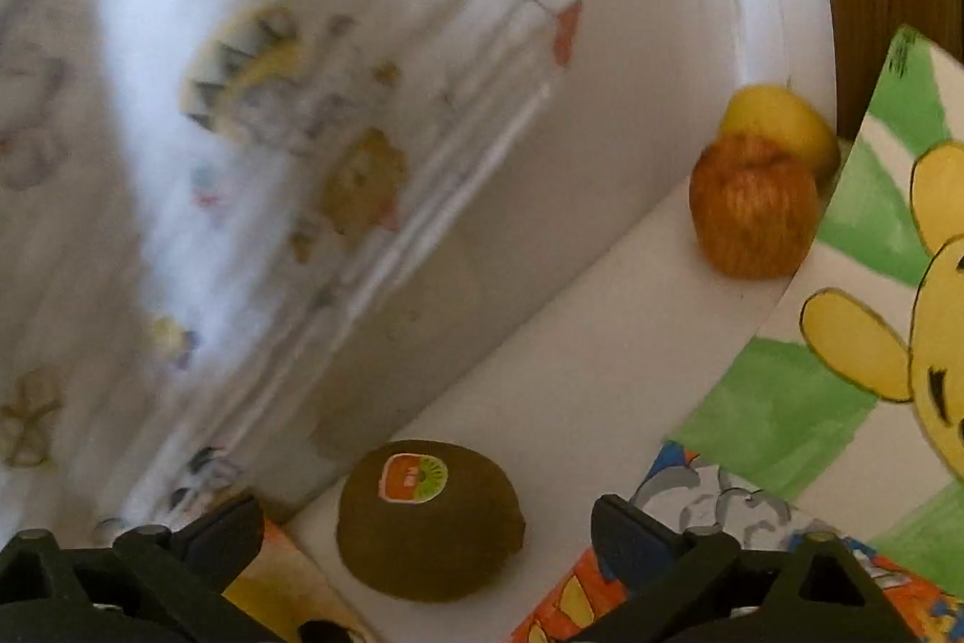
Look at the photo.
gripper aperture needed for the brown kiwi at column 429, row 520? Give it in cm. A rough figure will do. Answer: About 6 centimetres
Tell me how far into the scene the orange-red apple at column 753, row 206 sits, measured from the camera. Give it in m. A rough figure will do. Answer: About 0.18 metres
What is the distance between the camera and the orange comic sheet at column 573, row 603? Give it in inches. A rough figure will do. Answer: About 6 inches
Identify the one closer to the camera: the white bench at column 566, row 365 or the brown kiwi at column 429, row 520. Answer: The brown kiwi
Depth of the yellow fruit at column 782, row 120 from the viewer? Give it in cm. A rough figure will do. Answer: About 19 centimetres
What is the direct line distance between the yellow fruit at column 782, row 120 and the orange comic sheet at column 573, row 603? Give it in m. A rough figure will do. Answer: About 0.23 metres
